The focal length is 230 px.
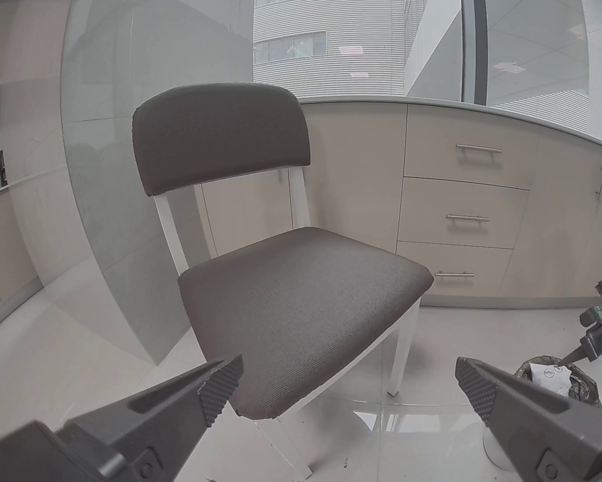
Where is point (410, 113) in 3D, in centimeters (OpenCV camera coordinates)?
(30.2, -37.5, 55.9)

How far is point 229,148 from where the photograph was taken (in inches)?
17.80

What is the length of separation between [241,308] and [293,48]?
1471mm

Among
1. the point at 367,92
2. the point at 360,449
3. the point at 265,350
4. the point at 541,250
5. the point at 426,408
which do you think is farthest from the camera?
the point at 367,92

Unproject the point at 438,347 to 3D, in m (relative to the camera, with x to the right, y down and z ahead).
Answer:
(0.482, 0.390, 0.671)

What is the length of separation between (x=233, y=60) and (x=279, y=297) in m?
1.218

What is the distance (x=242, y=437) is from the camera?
1.630 feet

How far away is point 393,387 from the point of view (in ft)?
1.751

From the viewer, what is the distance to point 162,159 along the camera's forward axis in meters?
0.383

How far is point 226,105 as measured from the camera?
0.425 metres

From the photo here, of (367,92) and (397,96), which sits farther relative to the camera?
(367,92)

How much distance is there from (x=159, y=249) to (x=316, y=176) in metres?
0.597

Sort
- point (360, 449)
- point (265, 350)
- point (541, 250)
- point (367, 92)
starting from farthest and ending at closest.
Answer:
point (367, 92)
point (541, 250)
point (360, 449)
point (265, 350)

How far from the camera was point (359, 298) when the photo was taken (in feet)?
1.040

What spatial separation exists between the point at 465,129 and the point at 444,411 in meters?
0.833

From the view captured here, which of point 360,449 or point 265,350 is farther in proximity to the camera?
point 360,449

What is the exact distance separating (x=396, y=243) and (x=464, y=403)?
56.9 centimetres

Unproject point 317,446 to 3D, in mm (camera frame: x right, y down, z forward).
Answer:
(18, 524, 458)

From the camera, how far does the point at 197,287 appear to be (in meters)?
0.395

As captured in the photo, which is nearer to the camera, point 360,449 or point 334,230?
point 360,449

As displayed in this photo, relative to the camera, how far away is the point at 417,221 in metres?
0.687

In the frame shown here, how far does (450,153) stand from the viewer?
563 mm

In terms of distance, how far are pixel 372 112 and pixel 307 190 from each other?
1.063ft
